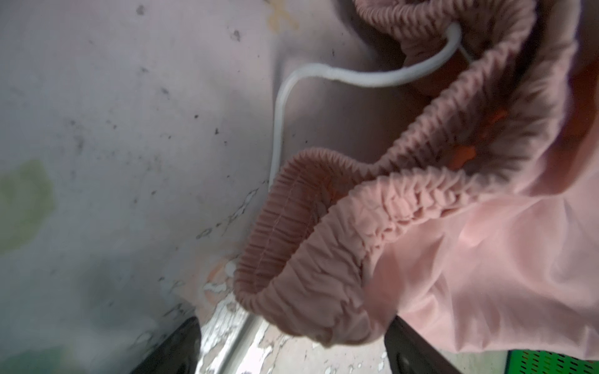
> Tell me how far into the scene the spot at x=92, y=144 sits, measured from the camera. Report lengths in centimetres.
7.6
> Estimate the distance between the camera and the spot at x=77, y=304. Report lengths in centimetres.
7.5
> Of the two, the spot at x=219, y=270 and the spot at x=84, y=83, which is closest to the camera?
spot at x=84, y=83
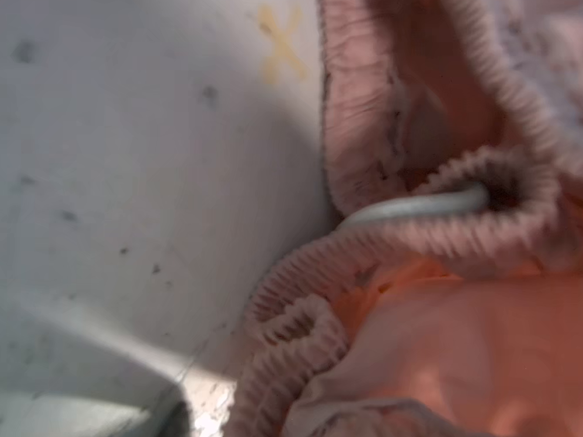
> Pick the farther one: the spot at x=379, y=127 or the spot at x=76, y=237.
spot at x=379, y=127
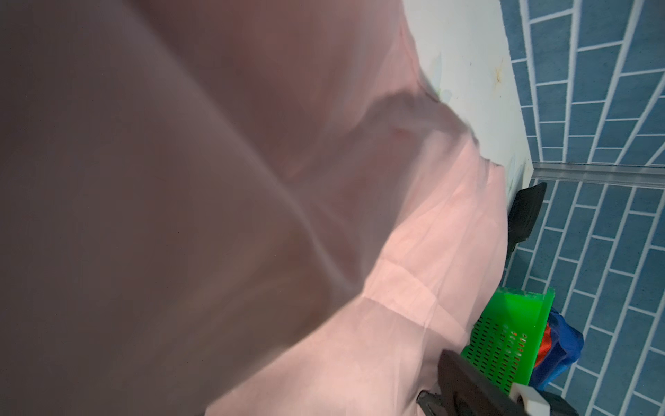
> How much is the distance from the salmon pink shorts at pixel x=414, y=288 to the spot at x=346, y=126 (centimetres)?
11.6
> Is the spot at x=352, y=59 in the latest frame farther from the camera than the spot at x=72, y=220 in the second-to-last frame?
Yes
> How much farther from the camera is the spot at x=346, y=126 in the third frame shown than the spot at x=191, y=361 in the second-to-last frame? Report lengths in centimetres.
2.8
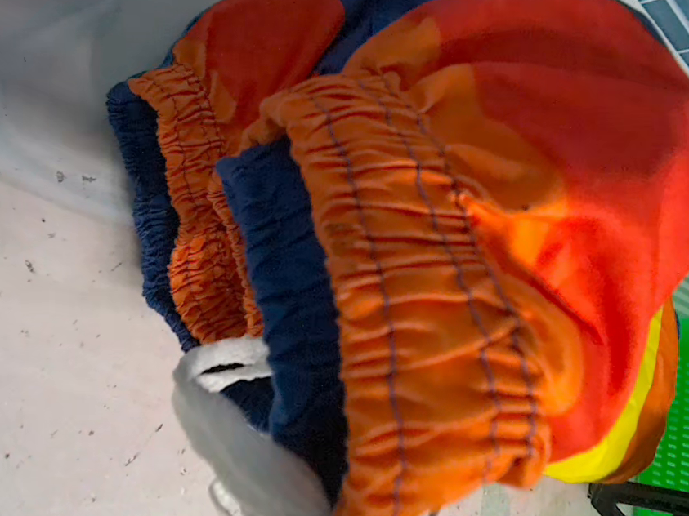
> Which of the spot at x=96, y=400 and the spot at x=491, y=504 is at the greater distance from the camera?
spot at x=491, y=504
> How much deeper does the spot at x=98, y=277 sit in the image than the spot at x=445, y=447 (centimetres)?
11.1
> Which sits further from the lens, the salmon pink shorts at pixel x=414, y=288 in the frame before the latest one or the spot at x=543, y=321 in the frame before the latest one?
spot at x=543, y=321 in the frame before the latest one
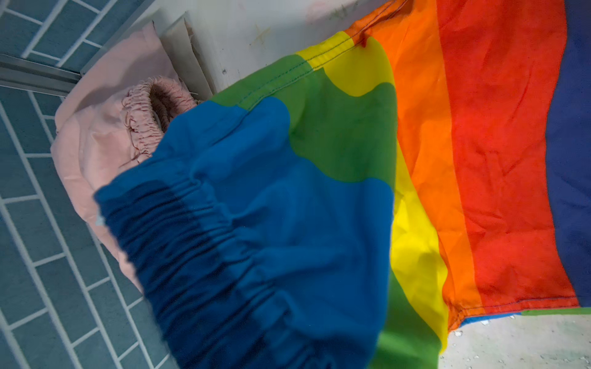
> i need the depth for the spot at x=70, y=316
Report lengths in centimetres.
33.0
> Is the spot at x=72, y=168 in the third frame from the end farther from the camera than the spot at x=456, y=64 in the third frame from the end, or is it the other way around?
spot at x=456, y=64 in the third frame from the end
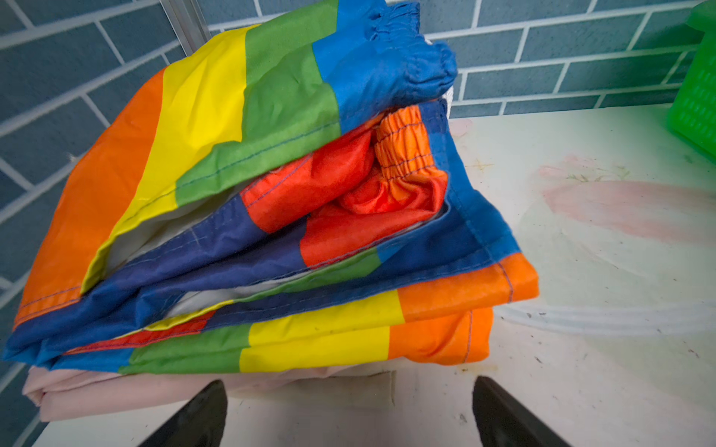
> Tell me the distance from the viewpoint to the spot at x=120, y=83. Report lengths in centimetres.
28.4
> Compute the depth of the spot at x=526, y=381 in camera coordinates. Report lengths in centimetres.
15.4
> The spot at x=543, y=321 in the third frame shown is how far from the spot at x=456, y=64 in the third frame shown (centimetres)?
38.6
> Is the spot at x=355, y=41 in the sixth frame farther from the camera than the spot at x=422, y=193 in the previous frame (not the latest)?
No
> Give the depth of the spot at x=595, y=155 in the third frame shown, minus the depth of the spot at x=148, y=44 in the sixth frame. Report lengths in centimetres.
15.9
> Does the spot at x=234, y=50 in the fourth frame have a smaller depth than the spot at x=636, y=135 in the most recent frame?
Yes
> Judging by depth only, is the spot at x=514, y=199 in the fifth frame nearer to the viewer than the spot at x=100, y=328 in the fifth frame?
Yes
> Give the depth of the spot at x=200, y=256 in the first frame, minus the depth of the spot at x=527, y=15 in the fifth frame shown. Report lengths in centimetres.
-5.5
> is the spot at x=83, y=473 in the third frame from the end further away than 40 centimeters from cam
No
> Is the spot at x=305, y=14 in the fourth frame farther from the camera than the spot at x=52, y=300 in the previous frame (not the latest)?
No
